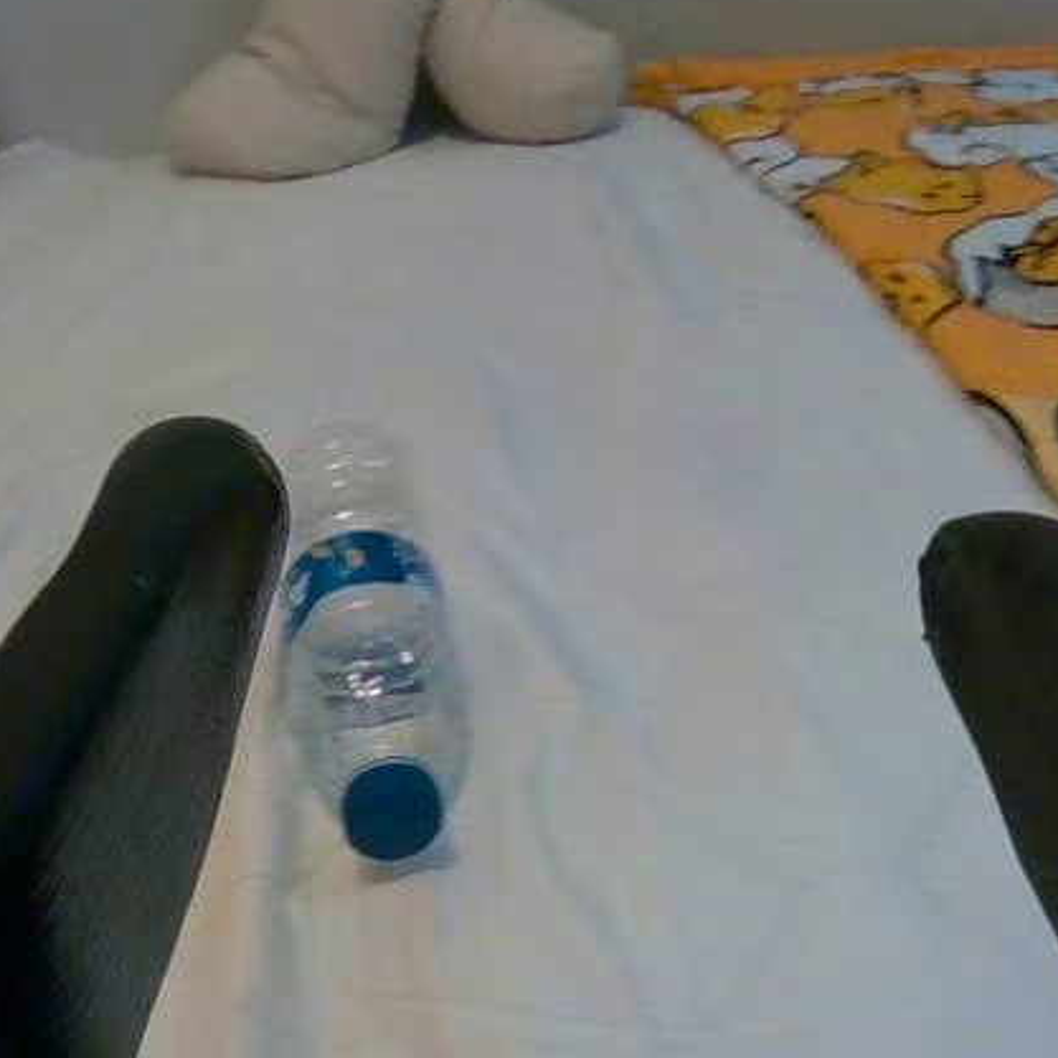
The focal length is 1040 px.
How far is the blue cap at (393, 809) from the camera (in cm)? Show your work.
Physical size ≈ 2.9 cm
Endpoints: (343, 822), (439, 798)
Size in pixels = √((439 - 343)² + (822 - 798)²) = 99 px
Depth = focal length · physical size / size in pixels = 1040 · 2.9 / 99 = 30.5 cm
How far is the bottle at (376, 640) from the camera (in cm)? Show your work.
Physical size ≈ 5.8 cm
Endpoints: (284, 661), (445, 625)
Size in pixels = √((445 - 284)² + (661 - 625)²) = 165 px
Depth = focal length · physical size / size in pixels = 1040 · 5.8 / 165 = 36.6 cm
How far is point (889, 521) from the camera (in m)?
0.458
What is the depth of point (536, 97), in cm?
101.5
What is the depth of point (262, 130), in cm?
98.5
